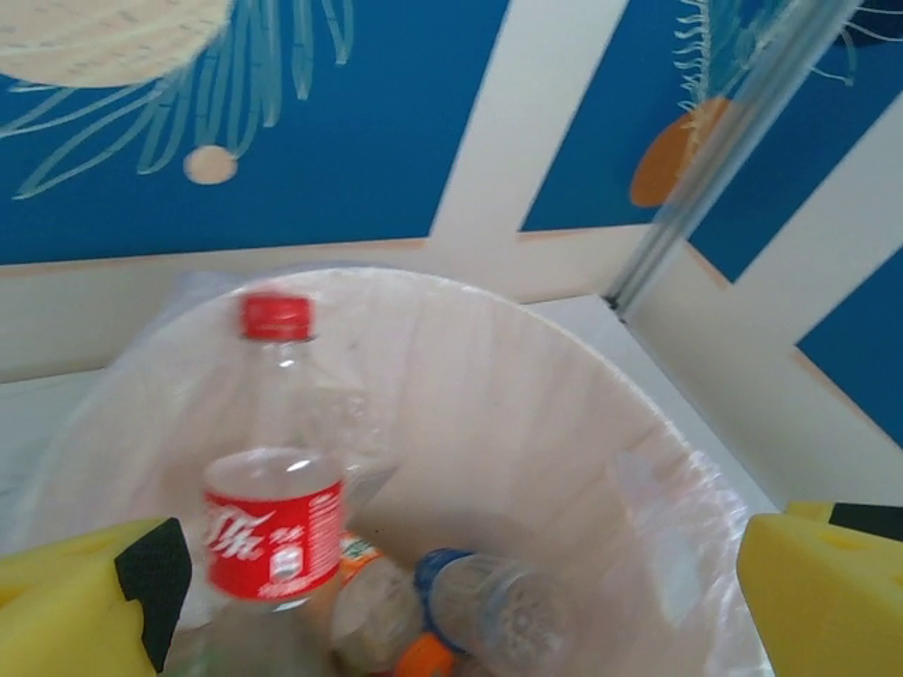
> Relative to the bin at (x=522, y=444), where is the red cap at (x=274, y=316) along the camera's left/right, up/down and forward/back axes?
Options: 0.120 m left; 0.075 m up; 0.104 m back | 0.120 m right; 0.075 m down; 0.104 m back | 0.120 m right; 0.075 m up; 0.104 m back | 0.120 m left; 0.075 m down; 0.104 m back
0.120 m left; 0.075 m up; 0.104 m back
> Does the red cap at (x=274, y=316) measure over 0.019 m across?
Options: Yes | No
Yes
